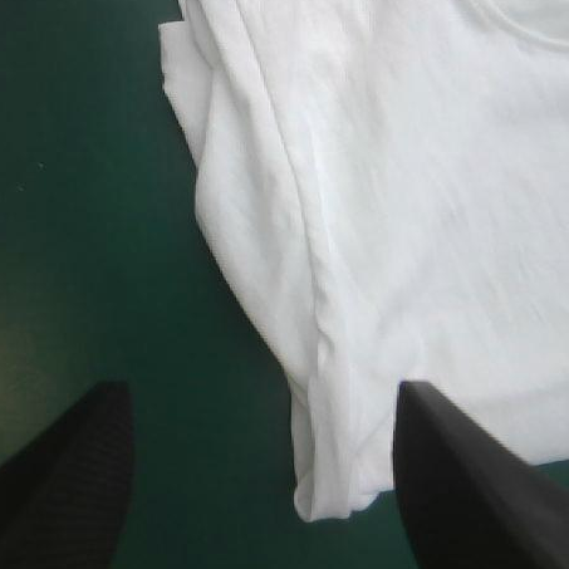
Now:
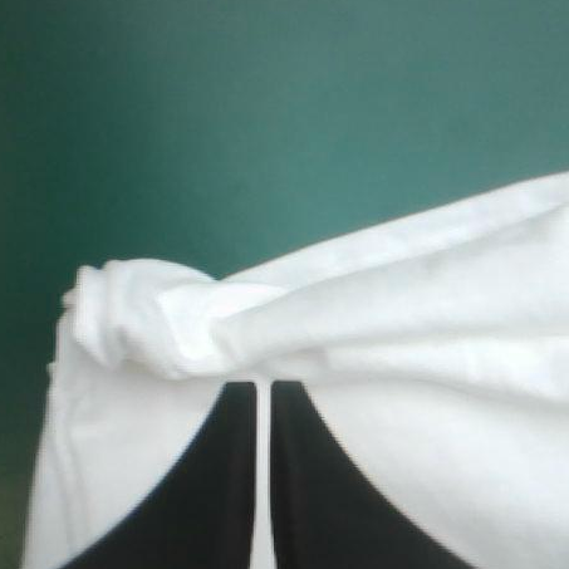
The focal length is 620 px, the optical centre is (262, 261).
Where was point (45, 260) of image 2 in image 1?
out of view
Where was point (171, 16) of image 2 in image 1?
out of view
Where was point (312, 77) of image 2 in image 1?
out of view
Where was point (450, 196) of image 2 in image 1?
out of view
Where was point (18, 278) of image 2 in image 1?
out of view
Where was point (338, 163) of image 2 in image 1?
out of view
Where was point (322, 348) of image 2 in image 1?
out of view
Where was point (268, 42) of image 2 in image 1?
out of view
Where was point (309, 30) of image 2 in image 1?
out of view
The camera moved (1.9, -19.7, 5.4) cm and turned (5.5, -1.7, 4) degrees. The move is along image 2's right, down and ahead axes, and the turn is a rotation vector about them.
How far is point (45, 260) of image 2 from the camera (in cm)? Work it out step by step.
In image 1: out of view, so can't triangulate
Depth by eye ≈ 23.3 cm
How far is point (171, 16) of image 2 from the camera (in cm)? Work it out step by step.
In image 1: out of view, so can't triangulate
Depth by eye ≈ 24.1 cm
